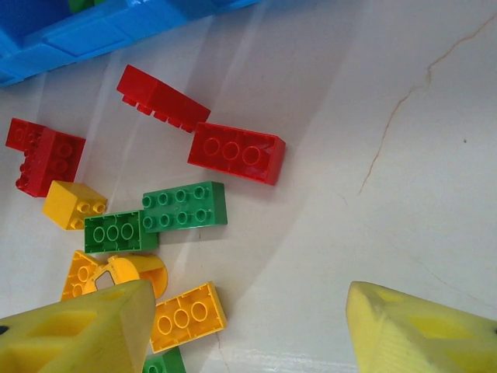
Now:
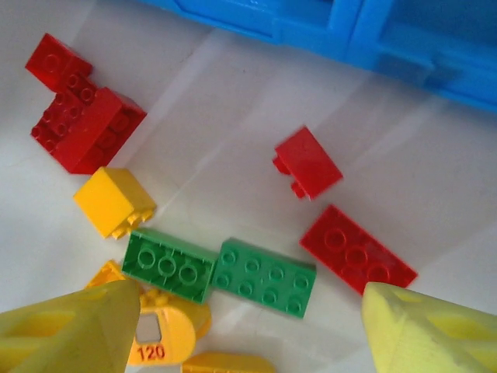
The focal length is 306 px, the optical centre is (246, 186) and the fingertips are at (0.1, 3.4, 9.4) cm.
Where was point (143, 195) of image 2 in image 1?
[91, 192]
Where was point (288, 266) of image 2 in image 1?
[188, 186]
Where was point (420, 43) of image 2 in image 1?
out of view
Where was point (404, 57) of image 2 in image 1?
out of view
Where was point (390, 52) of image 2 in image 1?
out of view
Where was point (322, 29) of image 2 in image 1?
[128, 7]
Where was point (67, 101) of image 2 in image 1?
[31, 153]
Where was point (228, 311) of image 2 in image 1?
[175, 256]
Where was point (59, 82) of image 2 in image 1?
[24, 143]
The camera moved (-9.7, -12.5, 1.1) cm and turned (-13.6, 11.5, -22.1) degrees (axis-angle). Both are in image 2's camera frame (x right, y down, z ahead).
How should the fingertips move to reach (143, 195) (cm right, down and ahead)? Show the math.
In image 1: (91, 192)
Lens distortion: small
Without the rotation = (91, 192) rotated by (13.6, -11.5, 22.1) degrees = (21, 31)
Shift in y = 31 - 195 = -164 px
Pixels from centre = 31 - 186 = -155 px
Depth = (focal length × move down - pixels from centre × move ahead) / shift = (306 × (-12.5) - (-155) × 1.1) / (-164) = (-3825 - (-170.5)) / (-164) = -3654.5 / (-164) = 22.3 cm
Right of the camera = (x - centre x) × depth / focal length = (143 - 246) × 22.3 / 306 = -7.5 cm
Down from the camera = (y - centre y) × depth / focal length = (195 - 186) × 22.3 / 306 = 0.7 cm
Offset = (right, down, depth) - fingertips = (-7.5, 0.7, 22.3) - (0.1, 3.4, 9.4) = (-7.6, -2.7, 12.9) cm
Would the fingertips close on that exact spot? no
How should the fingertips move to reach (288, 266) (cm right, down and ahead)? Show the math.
In image 1: (188, 186)
Lens distortion: small
Without the rotation = (188, 186) rotated by (13.6, -11.5, 22.1) degrees = (138, 74)
Shift in y = 74 - 266 = -192 px
Pixels from centre = 74 - 186 = -112 px
Depth = (focal length × move down - pixels from centre × move ahead) / shift = (306 × (-12.5) - (-112) × 1.1) / (-192) = (-3825 - (-123.2)) / (-192) = -3701.8 / (-192) = 19.3 cm
Right of the camera = (x - centre x) × depth / focal length = (288 - 246) × 19.3 / 306 = 2.6 cm
Down from the camera = (y - centre y) × depth / focal length = (266 - 186) × 19.3 / 306 = 5.0 cm
Offset = (right, down, depth) - fingertips = (2.6, 5.0, 19.3) - (0.1, 3.4, 9.4) = (2.5, 1.6, 9.9) cm
Would the fingertips close on that exact spot? no
